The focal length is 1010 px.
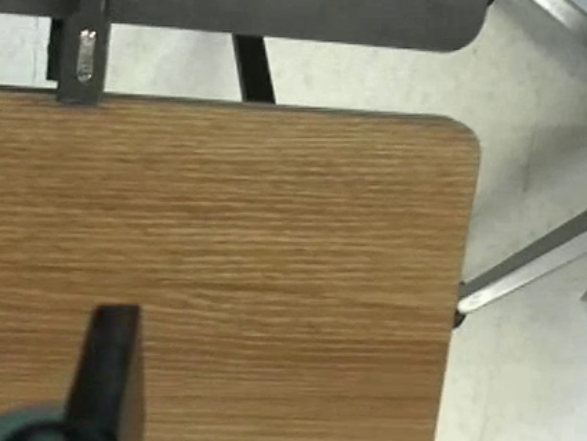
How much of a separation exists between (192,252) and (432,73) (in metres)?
0.785

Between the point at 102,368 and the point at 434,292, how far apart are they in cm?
35.7

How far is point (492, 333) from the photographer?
4.253 ft

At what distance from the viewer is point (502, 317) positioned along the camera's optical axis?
1.293 meters

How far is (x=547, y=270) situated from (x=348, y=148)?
2.489 feet

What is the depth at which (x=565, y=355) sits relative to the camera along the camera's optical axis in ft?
4.360

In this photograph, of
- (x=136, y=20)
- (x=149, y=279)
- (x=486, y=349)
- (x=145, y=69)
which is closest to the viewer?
(x=136, y=20)

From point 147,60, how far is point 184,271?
0.486 metres

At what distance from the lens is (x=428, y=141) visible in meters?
0.457

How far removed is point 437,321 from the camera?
0.482m

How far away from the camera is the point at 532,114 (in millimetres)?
1220

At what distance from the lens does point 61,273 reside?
434 mm

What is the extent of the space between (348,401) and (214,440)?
0.066 m

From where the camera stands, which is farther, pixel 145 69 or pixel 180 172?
pixel 145 69

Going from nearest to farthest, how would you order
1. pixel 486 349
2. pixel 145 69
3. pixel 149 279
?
pixel 149 279
pixel 145 69
pixel 486 349

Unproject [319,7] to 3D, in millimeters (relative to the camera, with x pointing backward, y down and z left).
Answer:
(-426, -89, -11)

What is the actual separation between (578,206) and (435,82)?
0.248 metres

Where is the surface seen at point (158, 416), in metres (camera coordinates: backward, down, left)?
(-0.463, 0.090, 0.062)

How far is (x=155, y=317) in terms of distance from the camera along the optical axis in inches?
17.69

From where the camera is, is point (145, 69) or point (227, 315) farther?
point (145, 69)

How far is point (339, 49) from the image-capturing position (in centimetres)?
114.1

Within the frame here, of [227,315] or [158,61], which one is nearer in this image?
[227,315]

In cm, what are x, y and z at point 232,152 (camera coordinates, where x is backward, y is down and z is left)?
(-43.8, -2.9, 2.7)
